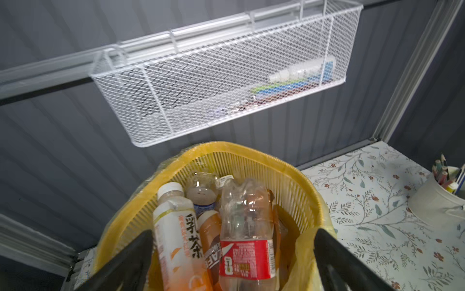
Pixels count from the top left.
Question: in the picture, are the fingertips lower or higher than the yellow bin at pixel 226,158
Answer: The fingertips are lower in the picture.

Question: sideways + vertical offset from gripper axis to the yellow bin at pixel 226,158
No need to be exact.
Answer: 1 centimetre to the left / 8 centimetres down.

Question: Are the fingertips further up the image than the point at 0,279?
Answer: Yes.

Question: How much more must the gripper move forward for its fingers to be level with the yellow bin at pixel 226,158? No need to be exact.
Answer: Approx. 22 centimetres.

